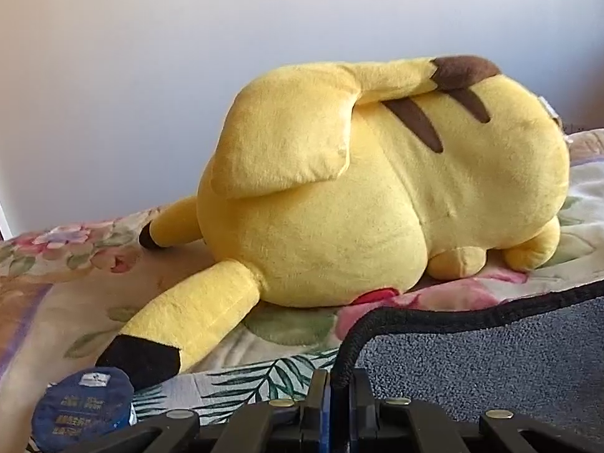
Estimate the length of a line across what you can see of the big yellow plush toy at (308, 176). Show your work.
Real span ≈ 22.5 cm
Opposite edges: (276, 69), (347, 304)
Span in pixels = sqrt((347 - 276)^2 + (304 - 69)^2) = 245 px
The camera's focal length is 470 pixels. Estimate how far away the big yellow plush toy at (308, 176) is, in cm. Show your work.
Depth = focal length * real span / span in pixels = 470 * 22.5 / 245 = 43.2 cm
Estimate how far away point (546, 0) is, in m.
1.247
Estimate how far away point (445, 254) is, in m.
0.445
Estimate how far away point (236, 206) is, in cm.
38.6
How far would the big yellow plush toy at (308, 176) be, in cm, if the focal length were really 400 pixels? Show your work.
Depth = focal length * real span / span in pixels = 400 * 22.5 / 245 = 36.7 cm
